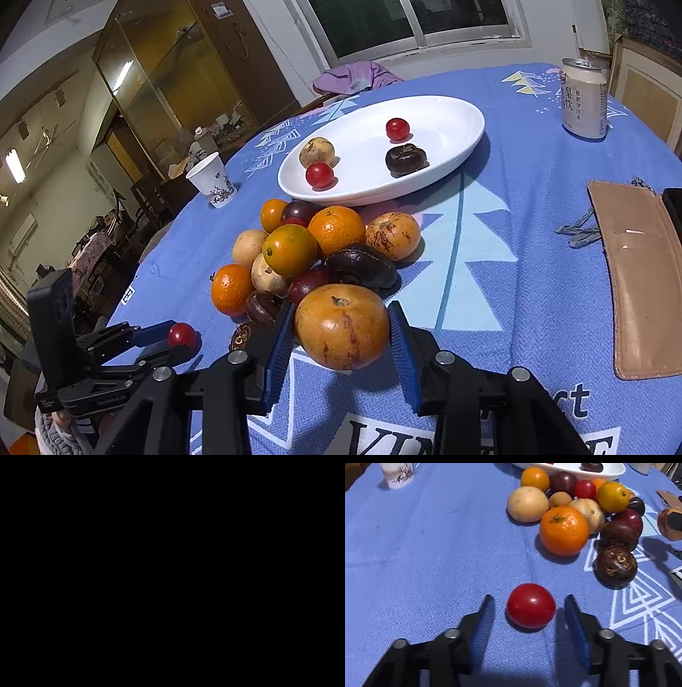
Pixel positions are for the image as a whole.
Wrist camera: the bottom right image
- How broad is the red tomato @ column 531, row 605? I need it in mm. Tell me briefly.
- 32 mm wide.
